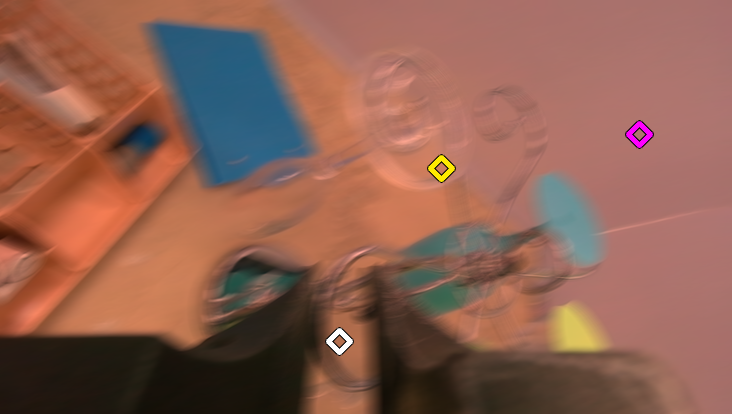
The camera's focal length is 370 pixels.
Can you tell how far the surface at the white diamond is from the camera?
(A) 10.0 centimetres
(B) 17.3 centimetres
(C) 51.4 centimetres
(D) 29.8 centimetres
(C) 51.4 centimetres
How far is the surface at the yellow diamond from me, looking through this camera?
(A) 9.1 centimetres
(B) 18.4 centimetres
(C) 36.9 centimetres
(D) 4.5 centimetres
(B) 18.4 centimetres
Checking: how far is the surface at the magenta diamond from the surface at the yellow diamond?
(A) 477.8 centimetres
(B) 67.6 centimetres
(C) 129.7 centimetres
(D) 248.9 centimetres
(B) 67.6 centimetres
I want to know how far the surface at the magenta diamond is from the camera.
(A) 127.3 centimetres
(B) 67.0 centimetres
(B) 67.0 centimetres
